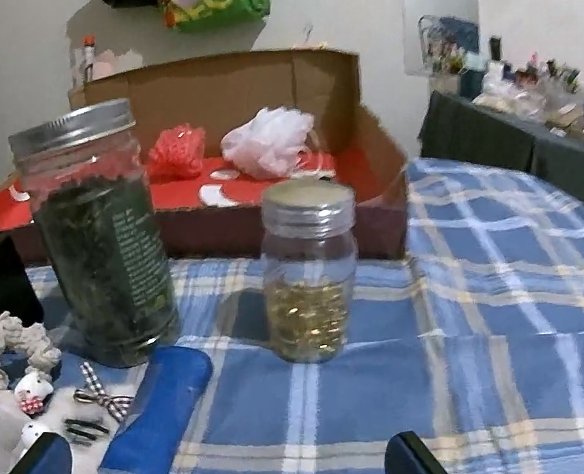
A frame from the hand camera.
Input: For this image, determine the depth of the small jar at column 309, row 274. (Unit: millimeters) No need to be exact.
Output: 162 millimetres
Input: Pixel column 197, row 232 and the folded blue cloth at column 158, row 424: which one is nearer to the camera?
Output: the folded blue cloth at column 158, row 424
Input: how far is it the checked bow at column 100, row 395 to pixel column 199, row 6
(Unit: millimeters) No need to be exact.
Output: 1189 millimetres
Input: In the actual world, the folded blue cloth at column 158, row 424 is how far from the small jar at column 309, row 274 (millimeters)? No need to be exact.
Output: 87 millimetres
